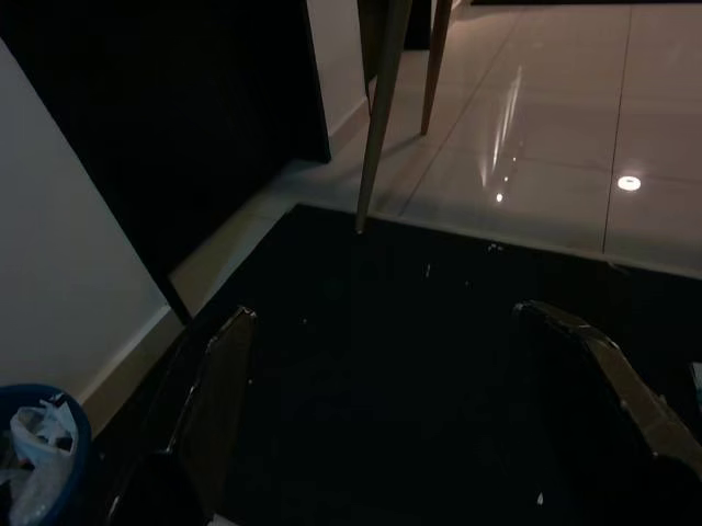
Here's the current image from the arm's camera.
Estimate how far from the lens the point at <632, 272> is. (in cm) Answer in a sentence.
The camera is separated from the point at <632, 272> by 110.2 cm.
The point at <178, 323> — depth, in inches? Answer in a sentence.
The range from the camera to the point at <178, 323> is 43.6 in.
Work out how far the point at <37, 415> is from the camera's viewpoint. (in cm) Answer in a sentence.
The camera sees the point at <37, 415> at a depth of 70.2 cm.
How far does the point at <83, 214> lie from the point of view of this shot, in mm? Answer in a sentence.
Looking through the camera, the point at <83, 214> is about 842 mm away.
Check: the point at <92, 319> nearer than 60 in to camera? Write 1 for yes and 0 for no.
1
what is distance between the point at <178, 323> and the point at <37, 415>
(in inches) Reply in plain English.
Straight-line distance, the point at <178, 323> to the point at <37, 415>: 16.5 in.
